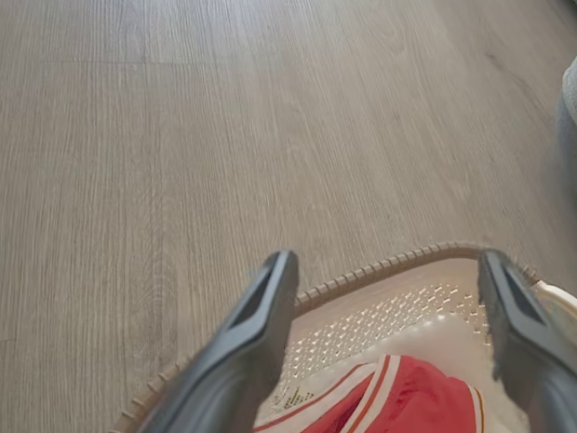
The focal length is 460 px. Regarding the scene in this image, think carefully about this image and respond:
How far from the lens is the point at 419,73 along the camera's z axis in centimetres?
63.2

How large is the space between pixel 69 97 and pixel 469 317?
467 mm

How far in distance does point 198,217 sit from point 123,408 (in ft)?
0.58

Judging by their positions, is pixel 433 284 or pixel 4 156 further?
pixel 4 156

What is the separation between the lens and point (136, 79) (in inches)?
22.28

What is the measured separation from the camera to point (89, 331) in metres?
0.41

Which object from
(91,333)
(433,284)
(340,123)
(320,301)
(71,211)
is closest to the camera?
(320,301)

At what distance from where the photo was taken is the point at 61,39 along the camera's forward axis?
58.7 cm

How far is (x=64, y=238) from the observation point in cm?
45.6

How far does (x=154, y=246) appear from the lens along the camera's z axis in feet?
1.51

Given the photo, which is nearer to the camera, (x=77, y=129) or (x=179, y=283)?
(x=179, y=283)

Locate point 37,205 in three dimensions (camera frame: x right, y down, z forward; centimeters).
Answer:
(-22.2, -1.0, 47.3)

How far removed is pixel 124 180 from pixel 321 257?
20.6 cm

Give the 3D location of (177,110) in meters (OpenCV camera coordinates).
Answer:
(-0.120, -0.118, 0.548)

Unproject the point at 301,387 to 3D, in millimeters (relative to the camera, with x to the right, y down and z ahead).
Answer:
(10, 119, 324)

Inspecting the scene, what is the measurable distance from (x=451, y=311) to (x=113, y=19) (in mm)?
537

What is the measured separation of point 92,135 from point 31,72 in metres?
0.11

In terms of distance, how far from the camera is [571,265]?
0.48 m

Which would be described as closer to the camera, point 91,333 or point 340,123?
point 91,333

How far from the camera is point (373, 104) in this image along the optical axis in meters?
0.58

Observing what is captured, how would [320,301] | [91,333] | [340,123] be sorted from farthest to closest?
1. [340,123]
2. [91,333]
3. [320,301]

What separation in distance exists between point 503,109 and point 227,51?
15.14 inches

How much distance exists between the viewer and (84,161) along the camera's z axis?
1.648 ft
